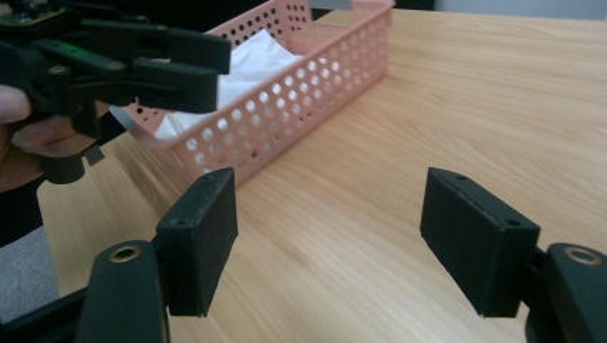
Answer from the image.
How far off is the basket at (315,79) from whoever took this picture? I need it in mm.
Around 319 mm
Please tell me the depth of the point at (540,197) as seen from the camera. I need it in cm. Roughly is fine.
Around 22 cm
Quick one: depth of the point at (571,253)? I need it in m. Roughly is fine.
Around 0.06 m
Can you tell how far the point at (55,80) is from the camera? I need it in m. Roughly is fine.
Around 0.13 m
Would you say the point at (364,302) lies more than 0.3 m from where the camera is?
No
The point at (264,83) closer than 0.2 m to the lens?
No
